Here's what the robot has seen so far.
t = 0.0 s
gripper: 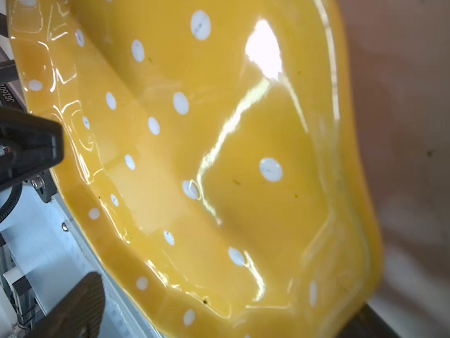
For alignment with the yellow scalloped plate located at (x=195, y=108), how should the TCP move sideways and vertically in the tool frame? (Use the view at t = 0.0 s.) left 4 millimeters, up 48 millimeters
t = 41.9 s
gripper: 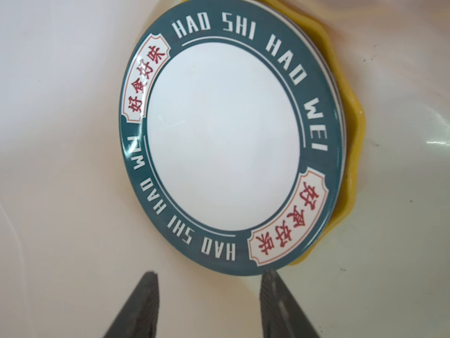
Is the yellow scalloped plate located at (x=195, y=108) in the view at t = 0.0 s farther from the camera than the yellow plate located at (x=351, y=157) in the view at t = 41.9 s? no
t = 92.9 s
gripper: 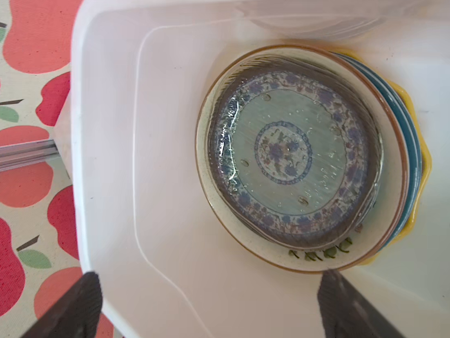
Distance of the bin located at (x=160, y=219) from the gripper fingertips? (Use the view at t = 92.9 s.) 193 millimeters
